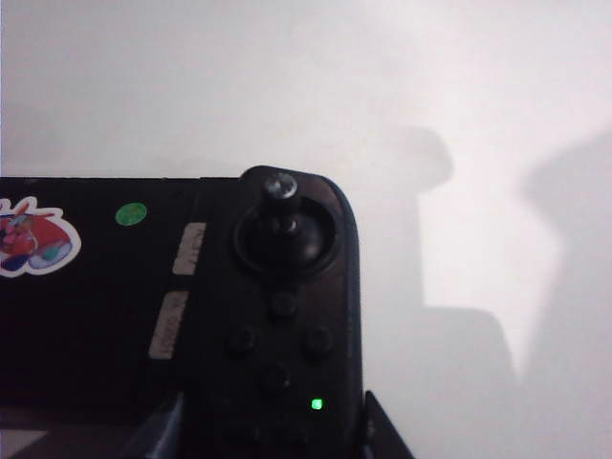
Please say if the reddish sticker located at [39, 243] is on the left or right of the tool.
Left
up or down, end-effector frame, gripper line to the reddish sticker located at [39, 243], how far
Up: 0.6 cm
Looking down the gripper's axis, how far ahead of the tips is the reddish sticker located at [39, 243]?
5.1 cm
